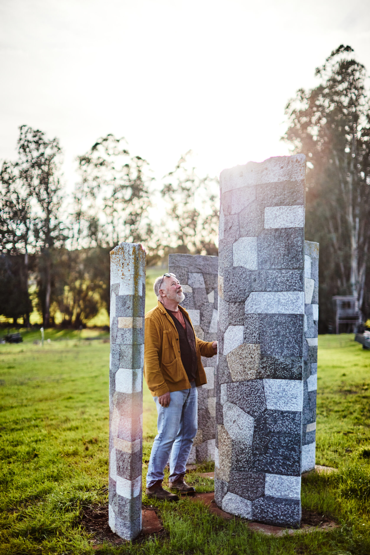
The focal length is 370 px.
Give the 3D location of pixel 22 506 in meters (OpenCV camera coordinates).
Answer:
(-1.57, 2.20, 3.56)

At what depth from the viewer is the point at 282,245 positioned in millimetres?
3320

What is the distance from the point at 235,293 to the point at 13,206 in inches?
948

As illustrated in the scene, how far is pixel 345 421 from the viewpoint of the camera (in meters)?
6.39

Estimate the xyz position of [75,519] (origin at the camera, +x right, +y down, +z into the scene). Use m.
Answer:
(-0.96, 2.13, 3.26)

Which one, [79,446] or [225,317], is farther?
[79,446]

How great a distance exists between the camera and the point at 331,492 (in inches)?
147

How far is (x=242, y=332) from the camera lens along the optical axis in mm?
3461

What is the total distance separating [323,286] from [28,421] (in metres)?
18.8

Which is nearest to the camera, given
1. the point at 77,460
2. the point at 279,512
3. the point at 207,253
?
the point at 279,512

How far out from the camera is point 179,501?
11.4 feet

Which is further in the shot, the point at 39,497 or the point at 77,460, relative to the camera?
the point at 77,460

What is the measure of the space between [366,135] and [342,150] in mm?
1597

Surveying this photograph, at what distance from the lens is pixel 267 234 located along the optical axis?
337cm

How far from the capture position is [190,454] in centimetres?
468

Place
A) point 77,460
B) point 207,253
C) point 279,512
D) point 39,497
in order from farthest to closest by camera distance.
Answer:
point 207,253 > point 77,460 > point 39,497 > point 279,512

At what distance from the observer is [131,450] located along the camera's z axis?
289 cm

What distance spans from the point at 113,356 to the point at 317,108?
2222 centimetres

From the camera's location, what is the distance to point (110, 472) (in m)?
3.16

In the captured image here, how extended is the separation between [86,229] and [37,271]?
440 cm

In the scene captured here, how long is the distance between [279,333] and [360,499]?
1.88m

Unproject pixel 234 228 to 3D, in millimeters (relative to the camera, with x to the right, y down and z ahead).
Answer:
(477, -472, 3574)

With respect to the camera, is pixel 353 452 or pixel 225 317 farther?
pixel 353 452
